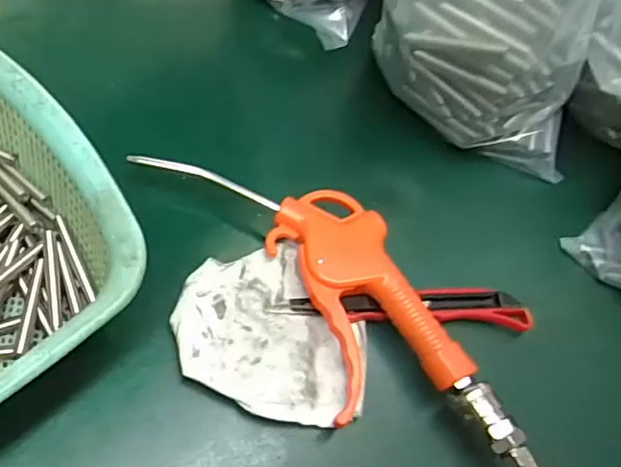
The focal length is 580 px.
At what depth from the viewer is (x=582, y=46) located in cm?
40.5

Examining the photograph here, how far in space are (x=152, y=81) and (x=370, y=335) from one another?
1.630 feet

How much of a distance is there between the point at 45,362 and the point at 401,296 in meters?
0.197

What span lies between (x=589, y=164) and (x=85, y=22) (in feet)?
1.850

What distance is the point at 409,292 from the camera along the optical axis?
0.340m

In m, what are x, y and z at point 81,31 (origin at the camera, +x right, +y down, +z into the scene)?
(-0.284, -0.245, 0.699)

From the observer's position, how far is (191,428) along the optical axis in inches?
11.95

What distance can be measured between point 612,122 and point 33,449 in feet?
1.412

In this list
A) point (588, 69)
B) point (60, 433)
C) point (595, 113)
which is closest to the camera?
point (60, 433)

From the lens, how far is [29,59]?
695mm

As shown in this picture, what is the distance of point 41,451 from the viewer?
27.6 cm

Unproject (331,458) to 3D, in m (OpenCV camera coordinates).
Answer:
(0.010, 0.125, 0.313)

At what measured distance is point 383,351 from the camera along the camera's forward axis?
34.7 centimetres

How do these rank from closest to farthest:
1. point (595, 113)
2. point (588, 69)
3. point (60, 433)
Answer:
1. point (60, 433)
2. point (588, 69)
3. point (595, 113)

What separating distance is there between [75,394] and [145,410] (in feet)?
0.131

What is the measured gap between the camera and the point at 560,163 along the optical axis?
440 mm

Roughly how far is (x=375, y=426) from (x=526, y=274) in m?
0.164

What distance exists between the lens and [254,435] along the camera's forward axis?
12.20 inches

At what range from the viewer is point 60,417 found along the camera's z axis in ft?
0.940

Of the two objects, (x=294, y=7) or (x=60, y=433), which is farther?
(x=294, y=7)

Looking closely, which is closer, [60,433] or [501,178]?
[60,433]

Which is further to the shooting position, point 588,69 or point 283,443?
point 588,69

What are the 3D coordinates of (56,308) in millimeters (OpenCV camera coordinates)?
(-143, 42, 300)
